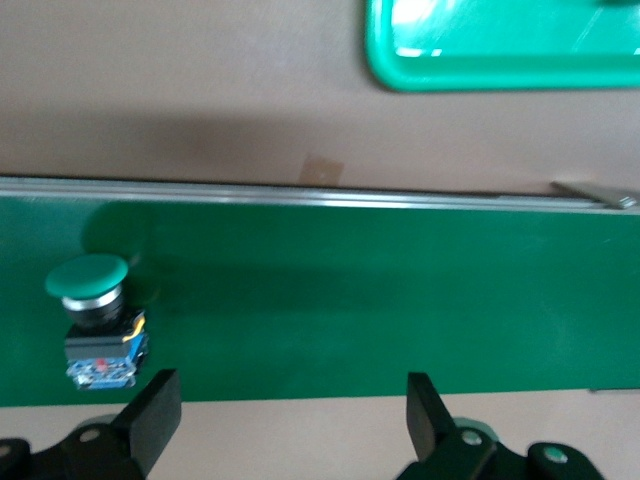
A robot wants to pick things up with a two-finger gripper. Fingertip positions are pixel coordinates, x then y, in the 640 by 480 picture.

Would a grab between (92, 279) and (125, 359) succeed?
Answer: No

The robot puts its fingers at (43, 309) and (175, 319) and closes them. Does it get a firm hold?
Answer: Yes

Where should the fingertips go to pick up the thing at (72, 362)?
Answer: [[60, 326], [158, 316]]

